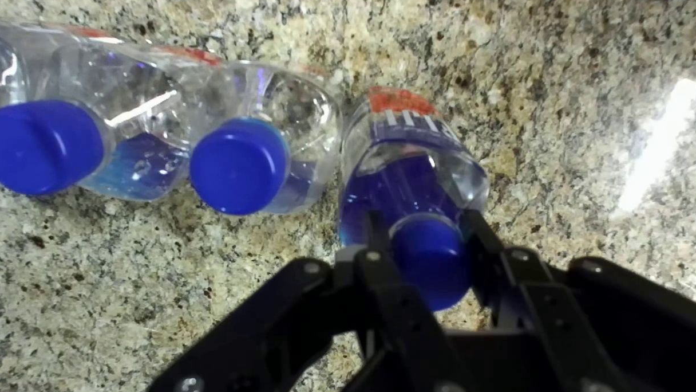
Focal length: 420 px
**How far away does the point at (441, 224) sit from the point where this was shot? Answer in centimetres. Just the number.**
15.3

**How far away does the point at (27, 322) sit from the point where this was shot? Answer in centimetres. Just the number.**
36.5

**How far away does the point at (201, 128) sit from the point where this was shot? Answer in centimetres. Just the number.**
18.6

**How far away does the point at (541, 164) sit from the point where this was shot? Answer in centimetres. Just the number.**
31.8

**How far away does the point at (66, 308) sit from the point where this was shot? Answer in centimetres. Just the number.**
36.0

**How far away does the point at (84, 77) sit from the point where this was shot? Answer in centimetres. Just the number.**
17.0

